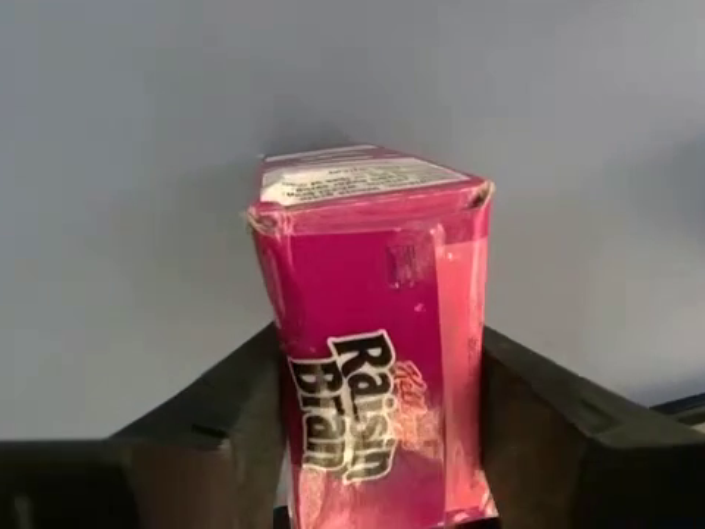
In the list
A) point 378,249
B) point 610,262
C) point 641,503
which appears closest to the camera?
point 641,503

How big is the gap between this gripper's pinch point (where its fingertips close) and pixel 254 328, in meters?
0.123

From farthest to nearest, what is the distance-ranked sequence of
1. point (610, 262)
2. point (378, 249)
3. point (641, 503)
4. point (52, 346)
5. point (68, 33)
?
point (610, 262) > point (52, 346) > point (68, 33) > point (378, 249) > point (641, 503)

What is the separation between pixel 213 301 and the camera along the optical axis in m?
0.214

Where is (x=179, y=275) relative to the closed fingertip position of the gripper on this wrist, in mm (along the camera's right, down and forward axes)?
(-84, -13, 99)

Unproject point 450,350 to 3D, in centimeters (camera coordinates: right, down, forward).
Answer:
(1.7, 1.5, 8.5)

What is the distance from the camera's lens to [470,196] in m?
0.079

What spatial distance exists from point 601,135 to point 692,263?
0.286 ft

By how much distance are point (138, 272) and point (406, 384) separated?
159mm

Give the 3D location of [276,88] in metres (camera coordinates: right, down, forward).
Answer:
(-0.031, -0.071, 0.193)

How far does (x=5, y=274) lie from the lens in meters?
0.197

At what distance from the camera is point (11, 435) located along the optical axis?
0.712ft

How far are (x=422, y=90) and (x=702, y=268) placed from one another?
0.569 feet

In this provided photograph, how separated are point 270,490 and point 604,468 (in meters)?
0.051

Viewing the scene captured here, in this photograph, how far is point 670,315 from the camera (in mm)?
252

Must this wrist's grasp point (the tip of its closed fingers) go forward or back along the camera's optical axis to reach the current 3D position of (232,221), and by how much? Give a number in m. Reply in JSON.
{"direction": "forward", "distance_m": 0.096}

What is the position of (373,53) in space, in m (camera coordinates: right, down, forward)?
(0.009, -0.086, 0.195)

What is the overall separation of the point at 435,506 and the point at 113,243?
0.554 feet

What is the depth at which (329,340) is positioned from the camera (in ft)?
0.264

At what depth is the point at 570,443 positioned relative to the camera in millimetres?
65

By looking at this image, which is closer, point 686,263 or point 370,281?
point 370,281

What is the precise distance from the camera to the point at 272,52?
189 millimetres

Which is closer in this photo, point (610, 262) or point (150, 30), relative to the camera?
point (150, 30)

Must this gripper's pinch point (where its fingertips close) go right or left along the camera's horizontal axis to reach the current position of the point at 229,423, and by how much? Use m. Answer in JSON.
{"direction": "left", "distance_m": 0.024}

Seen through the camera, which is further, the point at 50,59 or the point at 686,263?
the point at 686,263

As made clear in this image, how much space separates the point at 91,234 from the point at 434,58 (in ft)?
0.530

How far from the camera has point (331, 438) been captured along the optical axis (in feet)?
0.282
